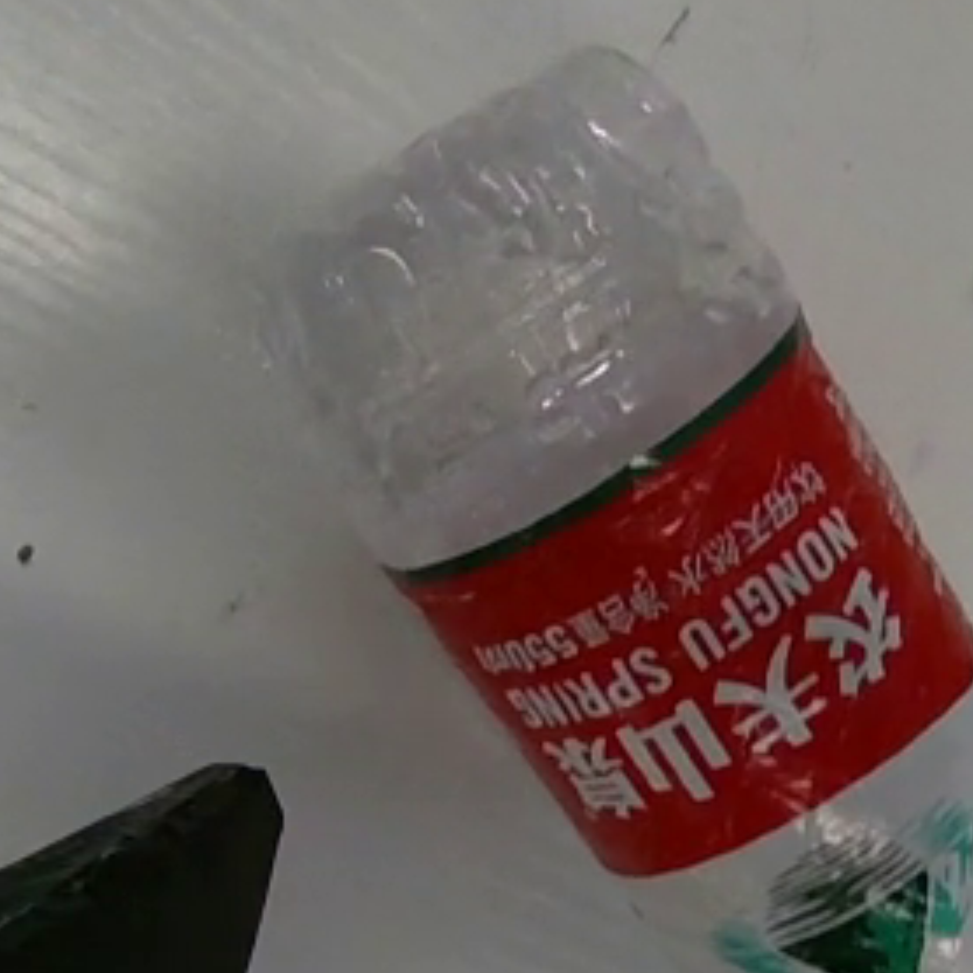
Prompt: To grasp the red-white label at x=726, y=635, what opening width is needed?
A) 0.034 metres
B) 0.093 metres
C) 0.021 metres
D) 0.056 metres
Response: D) 0.056 metres

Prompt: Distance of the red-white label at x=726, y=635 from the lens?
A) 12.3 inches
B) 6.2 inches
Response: B) 6.2 inches

